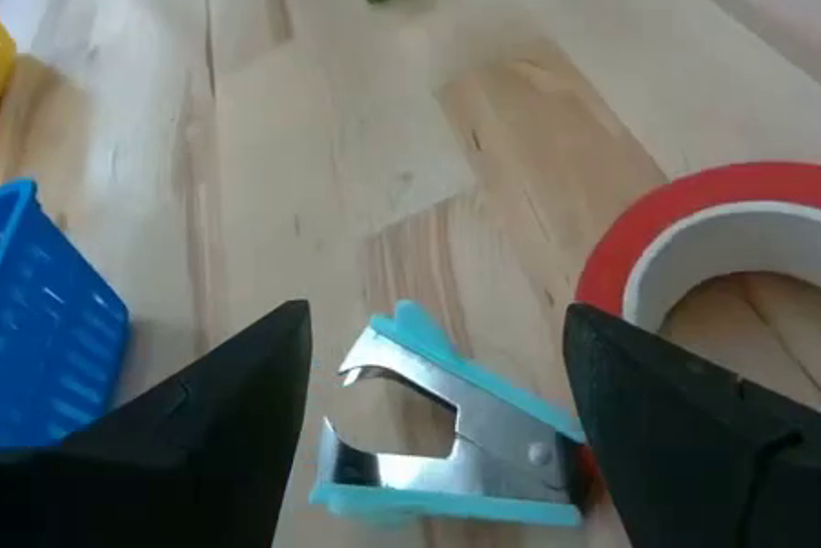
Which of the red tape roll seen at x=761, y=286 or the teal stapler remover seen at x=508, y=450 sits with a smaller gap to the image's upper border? The red tape roll.
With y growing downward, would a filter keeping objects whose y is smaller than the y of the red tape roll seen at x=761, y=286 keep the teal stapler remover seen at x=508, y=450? No.
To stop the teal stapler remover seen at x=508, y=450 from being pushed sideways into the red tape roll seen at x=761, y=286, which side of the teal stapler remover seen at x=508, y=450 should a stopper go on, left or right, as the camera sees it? Right.
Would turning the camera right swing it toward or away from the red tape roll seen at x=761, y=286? Toward.
